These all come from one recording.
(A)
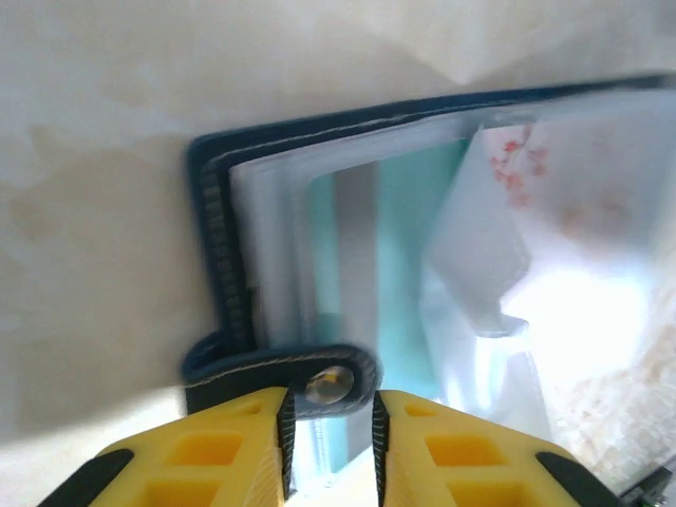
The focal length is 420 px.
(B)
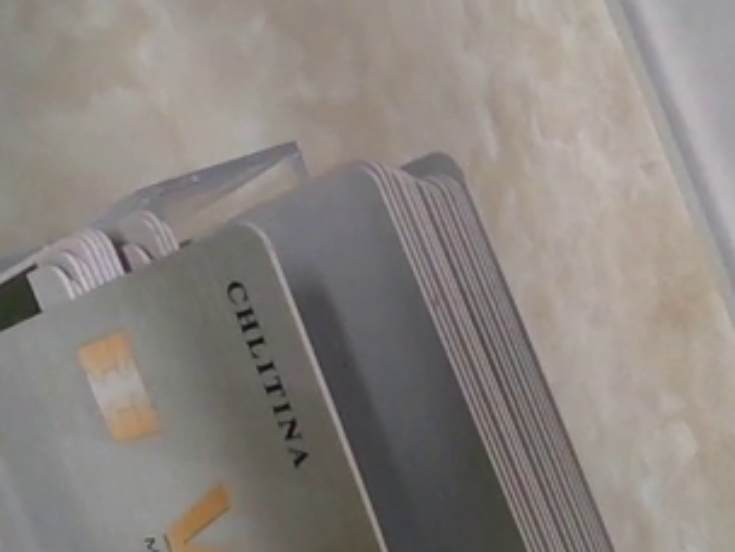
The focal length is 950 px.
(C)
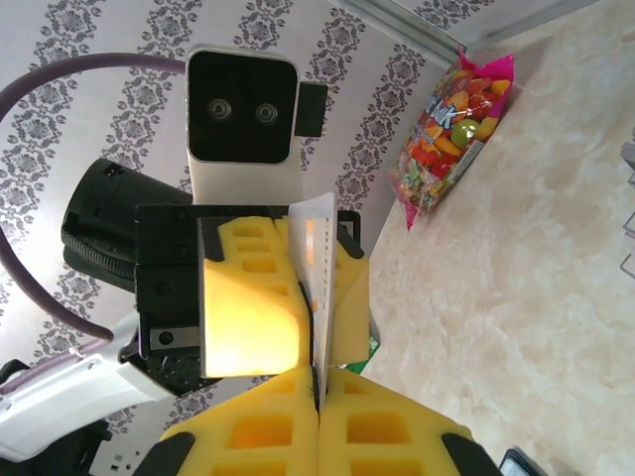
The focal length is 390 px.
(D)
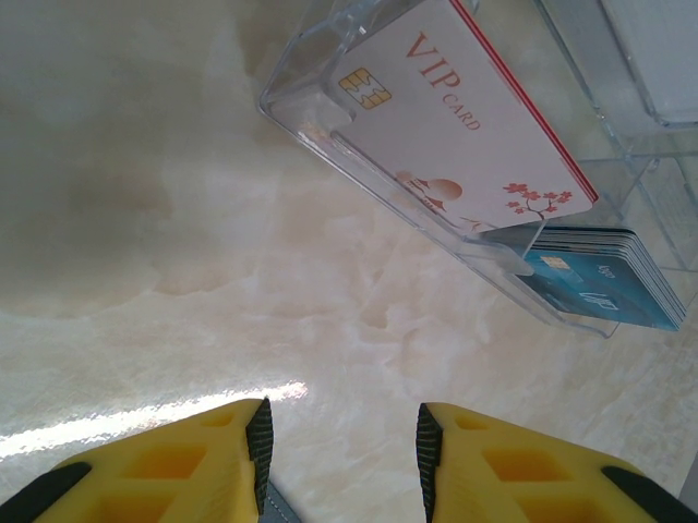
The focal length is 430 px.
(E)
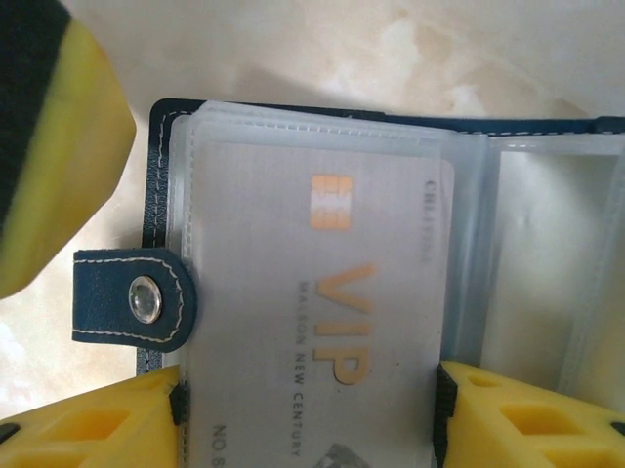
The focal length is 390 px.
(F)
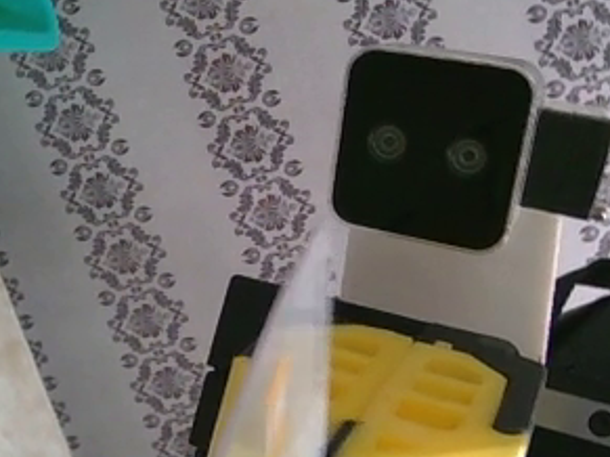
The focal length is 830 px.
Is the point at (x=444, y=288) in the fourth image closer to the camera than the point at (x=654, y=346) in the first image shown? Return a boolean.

true

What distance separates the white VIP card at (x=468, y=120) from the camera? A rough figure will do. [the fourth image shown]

roughly 0.11 meters

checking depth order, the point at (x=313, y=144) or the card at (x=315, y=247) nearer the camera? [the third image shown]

the card at (x=315, y=247)

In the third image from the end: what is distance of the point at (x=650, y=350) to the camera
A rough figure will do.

roughly 0.33 meters

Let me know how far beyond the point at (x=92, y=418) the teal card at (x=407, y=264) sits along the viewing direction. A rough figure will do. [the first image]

roughly 0.03 meters

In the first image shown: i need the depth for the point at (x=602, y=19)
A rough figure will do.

roughly 0.13 meters

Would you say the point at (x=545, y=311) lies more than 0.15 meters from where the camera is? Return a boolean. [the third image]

true

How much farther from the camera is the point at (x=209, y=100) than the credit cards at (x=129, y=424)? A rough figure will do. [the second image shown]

roughly 0.13 meters

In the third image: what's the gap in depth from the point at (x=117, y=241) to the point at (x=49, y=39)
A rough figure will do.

roughly 0.39 meters

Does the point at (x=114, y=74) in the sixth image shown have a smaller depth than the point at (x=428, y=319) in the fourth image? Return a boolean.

false

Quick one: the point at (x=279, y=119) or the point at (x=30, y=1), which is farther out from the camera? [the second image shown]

the point at (x=279, y=119)

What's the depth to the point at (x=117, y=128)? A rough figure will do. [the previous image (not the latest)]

roughly 0.06 meters

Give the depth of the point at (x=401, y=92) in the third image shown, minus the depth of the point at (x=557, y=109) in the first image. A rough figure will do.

0.62 meters

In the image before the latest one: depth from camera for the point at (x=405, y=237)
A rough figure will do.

roughly 0.08 meters

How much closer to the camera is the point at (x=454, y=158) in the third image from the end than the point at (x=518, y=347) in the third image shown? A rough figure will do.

0.24 meters

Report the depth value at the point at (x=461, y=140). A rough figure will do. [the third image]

roughly 0.52 meters

